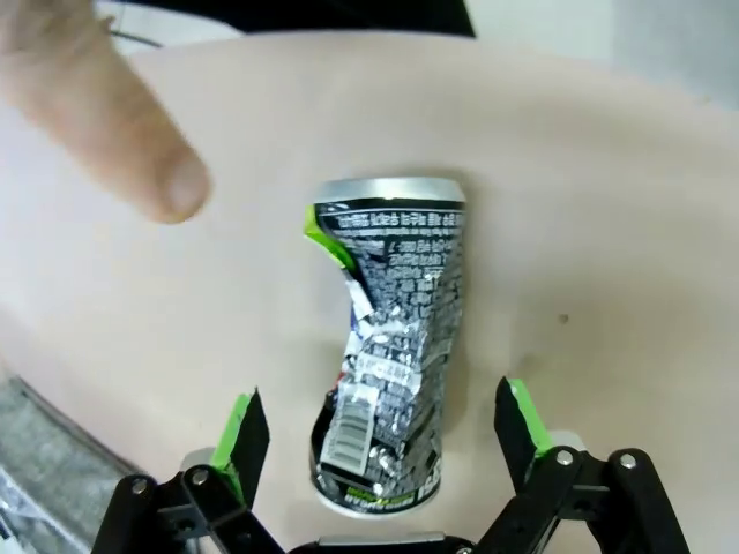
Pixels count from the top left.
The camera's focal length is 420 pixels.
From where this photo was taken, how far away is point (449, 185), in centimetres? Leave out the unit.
11.7
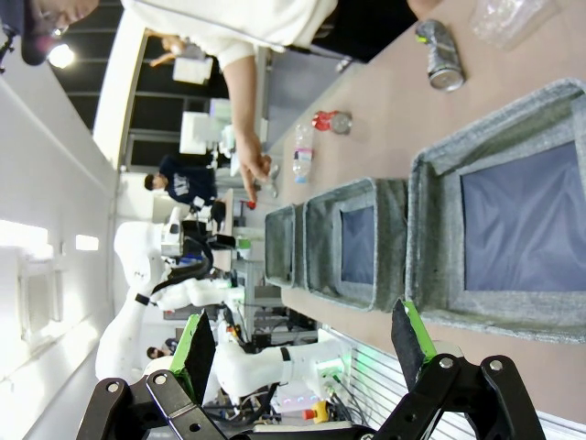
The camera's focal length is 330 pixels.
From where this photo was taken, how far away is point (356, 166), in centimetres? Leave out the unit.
71.8
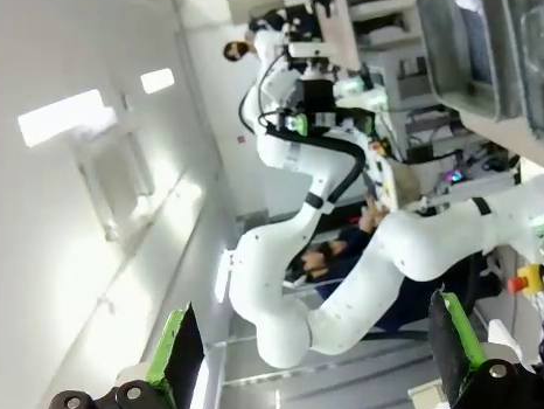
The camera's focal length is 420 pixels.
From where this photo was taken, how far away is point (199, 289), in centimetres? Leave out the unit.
390.7
